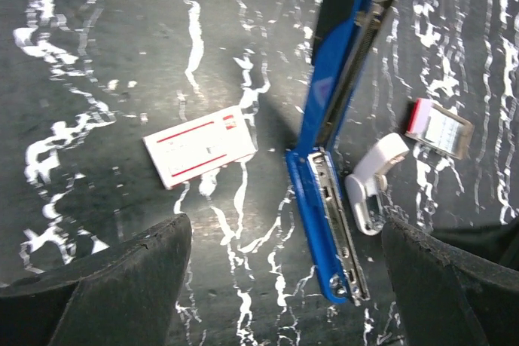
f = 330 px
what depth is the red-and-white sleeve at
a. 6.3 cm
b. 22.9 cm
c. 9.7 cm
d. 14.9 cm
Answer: b. 22.9 cm
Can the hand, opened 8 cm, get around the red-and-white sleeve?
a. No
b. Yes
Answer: b. Yes
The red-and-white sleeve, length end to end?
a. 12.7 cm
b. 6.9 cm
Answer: b. 6.9 cm
